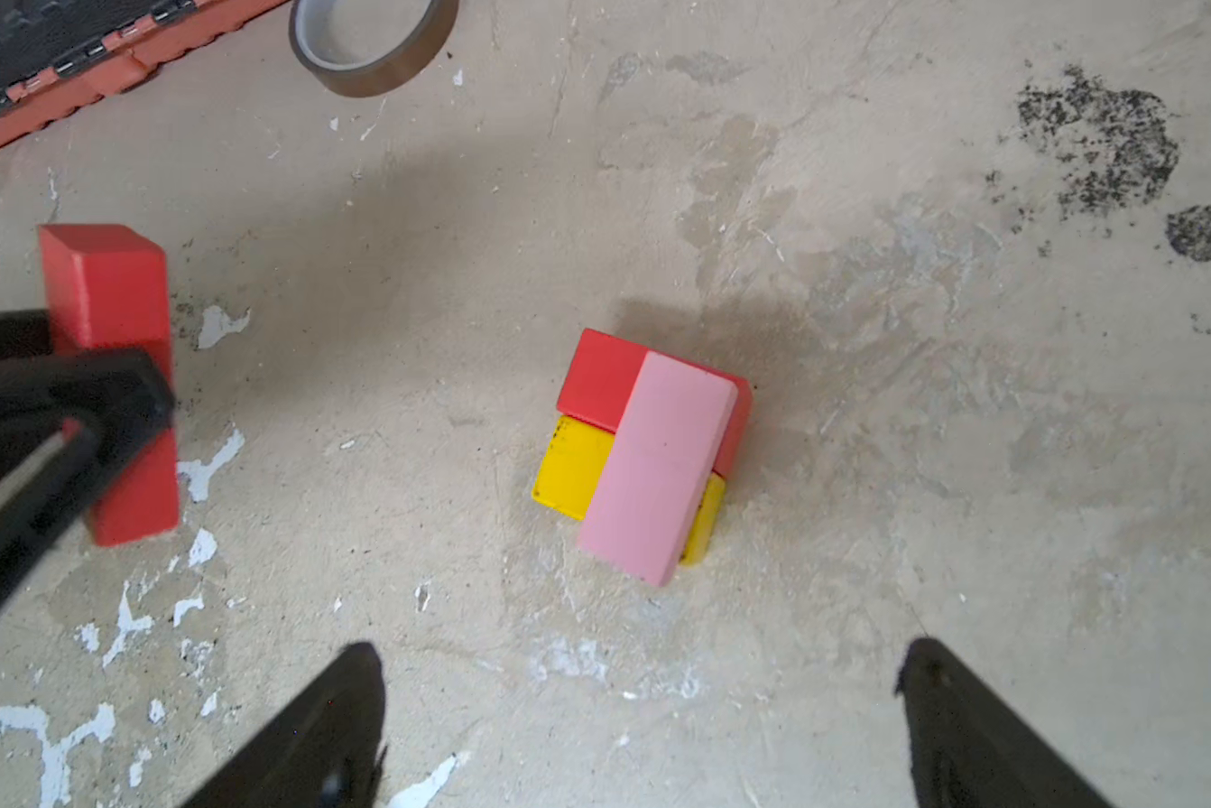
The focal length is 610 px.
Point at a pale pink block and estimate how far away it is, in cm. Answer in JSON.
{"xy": [649, 494], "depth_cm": 18.1}
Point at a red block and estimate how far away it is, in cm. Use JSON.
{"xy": [107, 294], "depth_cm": 11.8}
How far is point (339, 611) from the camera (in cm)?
24.3
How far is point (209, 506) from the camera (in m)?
0.271
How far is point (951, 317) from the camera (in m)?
0.217
